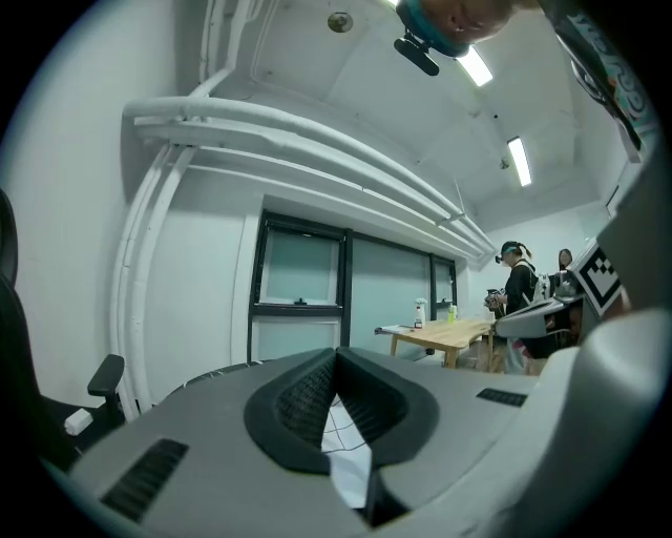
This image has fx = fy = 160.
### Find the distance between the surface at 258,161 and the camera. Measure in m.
1.011

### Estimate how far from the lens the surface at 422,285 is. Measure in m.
2.272

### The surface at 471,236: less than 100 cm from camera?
no

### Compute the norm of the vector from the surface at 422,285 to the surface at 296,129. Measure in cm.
246.8

